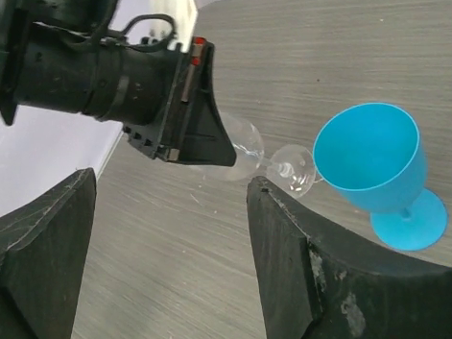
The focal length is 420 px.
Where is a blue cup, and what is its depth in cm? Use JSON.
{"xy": [368, 147], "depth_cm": 39.1}
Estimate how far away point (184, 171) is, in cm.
68.0
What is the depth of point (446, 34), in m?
0.525
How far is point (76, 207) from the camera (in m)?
0.122
